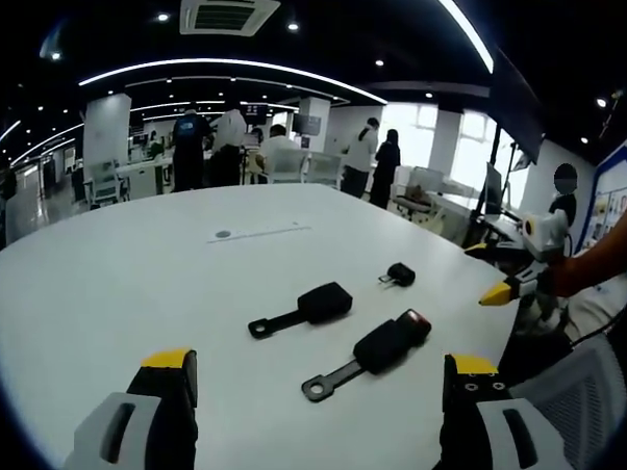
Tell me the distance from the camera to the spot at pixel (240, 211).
71.7 centimetres

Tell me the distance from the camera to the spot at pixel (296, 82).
490.8 centimetres

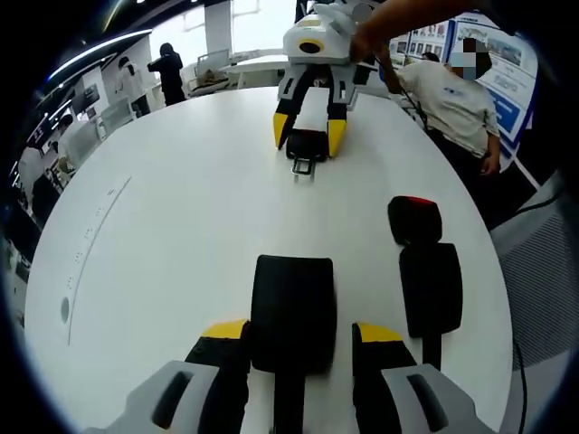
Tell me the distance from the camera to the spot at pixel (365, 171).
22.1 centimetres

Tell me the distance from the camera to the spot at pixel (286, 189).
19.9 centimetres

